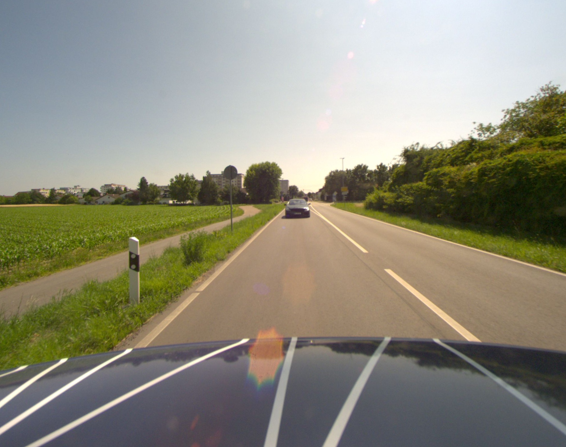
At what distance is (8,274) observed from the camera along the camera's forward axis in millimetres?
9876

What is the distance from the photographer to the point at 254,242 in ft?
34.3

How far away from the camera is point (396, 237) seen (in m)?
11.0

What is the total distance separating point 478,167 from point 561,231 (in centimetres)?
496

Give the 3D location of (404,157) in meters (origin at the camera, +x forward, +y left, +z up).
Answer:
(21.93, -10.13, 5.47)

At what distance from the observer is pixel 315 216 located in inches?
903

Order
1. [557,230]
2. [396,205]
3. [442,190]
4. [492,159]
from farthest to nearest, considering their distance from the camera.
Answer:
[396,205] → [442,190] → [492,159] → [557,230]

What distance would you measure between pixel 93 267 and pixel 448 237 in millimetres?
12743

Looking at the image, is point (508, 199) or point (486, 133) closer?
point (508, 199)

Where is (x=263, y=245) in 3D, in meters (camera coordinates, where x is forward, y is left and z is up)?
(9.85, 0.66, -0.75)

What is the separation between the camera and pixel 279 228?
1481 centimetres

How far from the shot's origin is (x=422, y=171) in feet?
62.2

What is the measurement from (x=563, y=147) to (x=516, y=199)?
228 centimetres

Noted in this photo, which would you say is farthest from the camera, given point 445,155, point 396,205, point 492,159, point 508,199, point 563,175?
point 396,205

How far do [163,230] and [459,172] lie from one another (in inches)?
683

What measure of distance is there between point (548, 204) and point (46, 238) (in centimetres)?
2751

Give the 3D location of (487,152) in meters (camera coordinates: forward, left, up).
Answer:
(13.36, -10.53, 3.61)

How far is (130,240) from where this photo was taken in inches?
587

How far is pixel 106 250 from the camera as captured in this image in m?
12.7

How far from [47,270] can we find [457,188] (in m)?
16.5

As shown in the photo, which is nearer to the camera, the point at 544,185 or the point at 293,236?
the point at 544,185

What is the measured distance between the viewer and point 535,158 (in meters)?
8.59

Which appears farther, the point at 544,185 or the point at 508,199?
the point at 508,199
